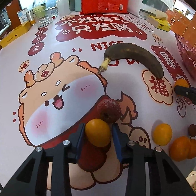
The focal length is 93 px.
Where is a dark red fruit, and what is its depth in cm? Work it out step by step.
Position in the image: (108, 110)
Edges: (98, 113), (120, 108)
Span in the image = sqrt((120 - 98)^2 + (113 - 108)^2) = 23 px
Real span: about 2.9 cm
Distance = focal length * real span / span in the image = 93 * 2.9 / 23 = 11.7 cm
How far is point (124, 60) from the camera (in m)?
0.178
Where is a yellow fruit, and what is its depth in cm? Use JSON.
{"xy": [98, 132], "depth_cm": 10.3}
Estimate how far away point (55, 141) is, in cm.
11.8
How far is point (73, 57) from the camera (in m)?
0.174
